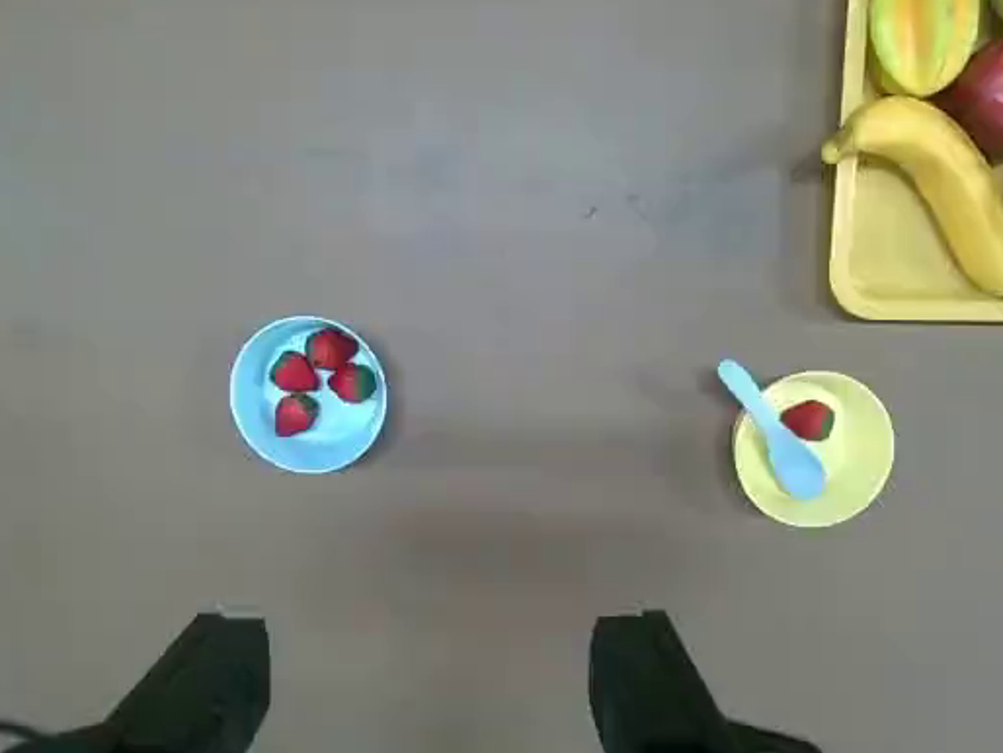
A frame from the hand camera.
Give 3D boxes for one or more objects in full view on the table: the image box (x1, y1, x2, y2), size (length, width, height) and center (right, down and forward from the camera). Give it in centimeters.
yellow bowl: [734, 371, 894, 527]; [11.5, 11.3, 4.4]; [23.7, 5.4, 59.0] cm
blue bowl: [230, 316, 388, 474]; [12.0, 11.3, 3.9]; [-14.9, 1.2, 59.1] cm

